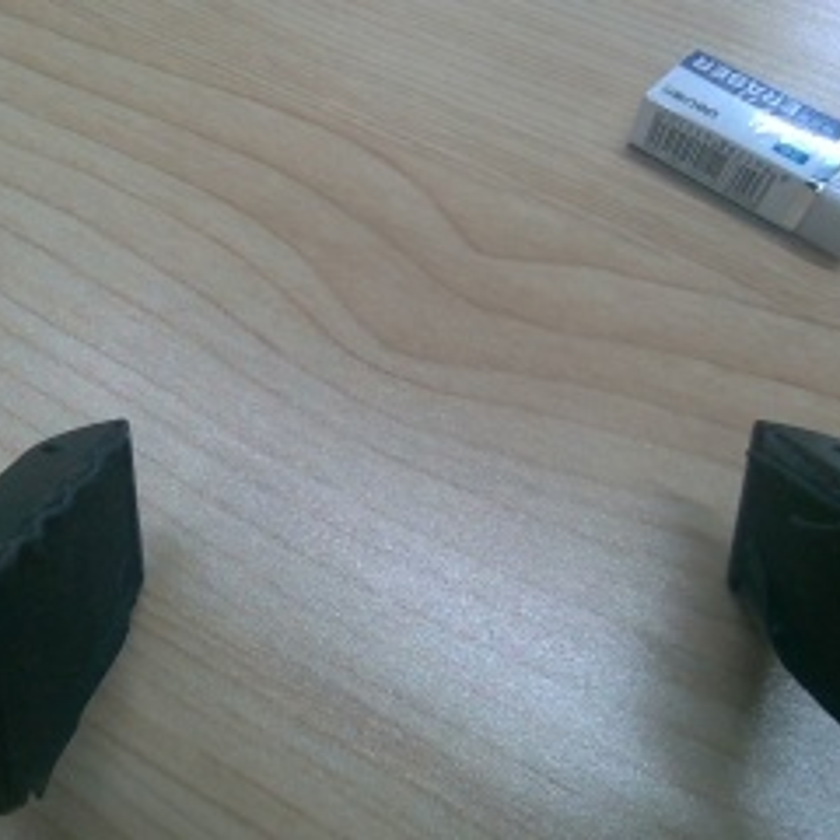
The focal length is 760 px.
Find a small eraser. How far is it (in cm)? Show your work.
Location: (775, 155)
Edges: (743, 204), (797, 102)
Size in the image = sqrt((797 - 743)^2 + (204 - 102)^2) = 115 px
True size ≈ 1.9 cm
Distance = focal length * true size / size in the image = 760 * 1.9 / 115 = 12.6 cm
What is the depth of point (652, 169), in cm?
13.8
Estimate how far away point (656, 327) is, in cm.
12.2
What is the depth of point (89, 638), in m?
0.076
